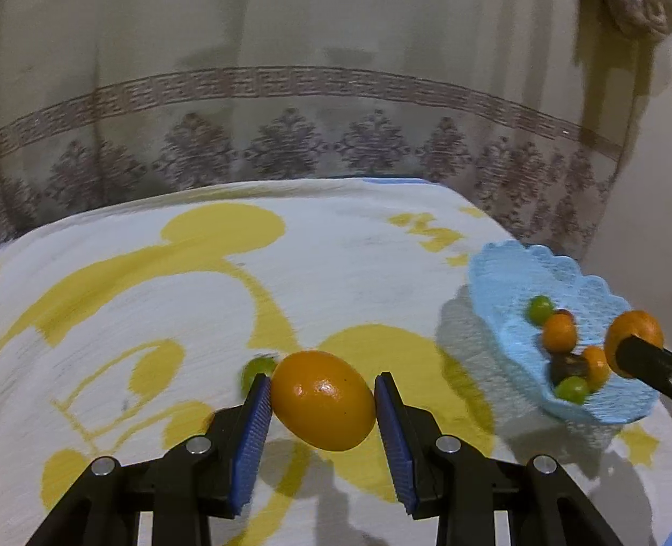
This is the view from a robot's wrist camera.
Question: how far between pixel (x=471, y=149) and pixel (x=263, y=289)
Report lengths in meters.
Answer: Looks like 0.529 m.

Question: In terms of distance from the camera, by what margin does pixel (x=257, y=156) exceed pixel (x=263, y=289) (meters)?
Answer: Pixel (x=257, y=156) is 0.204 m farther back.

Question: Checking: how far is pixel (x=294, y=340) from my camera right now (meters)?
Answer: 0.260 m or so.

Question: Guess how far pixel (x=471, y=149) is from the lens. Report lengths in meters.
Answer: Around 0.599 m.

